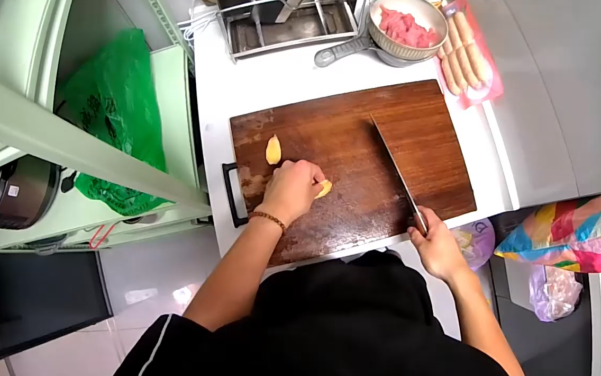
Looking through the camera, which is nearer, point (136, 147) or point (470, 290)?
point (470, 290)

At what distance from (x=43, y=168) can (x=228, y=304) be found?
0.562 m

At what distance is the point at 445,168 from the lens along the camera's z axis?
614 millimetres

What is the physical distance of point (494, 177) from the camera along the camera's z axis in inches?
24.48

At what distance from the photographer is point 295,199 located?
1.619 ft

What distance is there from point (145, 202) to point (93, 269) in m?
1.120

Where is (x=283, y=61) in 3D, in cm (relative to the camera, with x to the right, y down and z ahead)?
(-4.1, -27.2, 66.9)

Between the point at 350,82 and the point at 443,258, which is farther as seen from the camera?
the point at 350,82

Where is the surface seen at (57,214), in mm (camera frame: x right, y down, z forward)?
(-640, 71, 678)

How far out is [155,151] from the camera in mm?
631

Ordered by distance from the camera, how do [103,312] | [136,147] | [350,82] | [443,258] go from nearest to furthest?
[443,258], [136,147], [350,82], [103,312]

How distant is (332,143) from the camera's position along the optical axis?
2.032 feet

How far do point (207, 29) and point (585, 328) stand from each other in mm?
1348

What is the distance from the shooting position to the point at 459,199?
60.8 cm

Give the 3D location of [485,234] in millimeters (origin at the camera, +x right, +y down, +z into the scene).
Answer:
(794, 211, 1243)

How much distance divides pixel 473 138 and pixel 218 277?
0.588 meters

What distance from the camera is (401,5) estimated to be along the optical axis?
1.936 ft

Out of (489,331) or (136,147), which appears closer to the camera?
(489,331)

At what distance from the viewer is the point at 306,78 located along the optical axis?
0.648 m

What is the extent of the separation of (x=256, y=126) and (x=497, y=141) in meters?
0.506

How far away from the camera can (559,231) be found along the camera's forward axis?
0.439m

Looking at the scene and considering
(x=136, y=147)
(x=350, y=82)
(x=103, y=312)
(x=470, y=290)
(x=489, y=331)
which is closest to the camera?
(x=489, y=331)

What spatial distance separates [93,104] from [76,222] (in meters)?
0.319
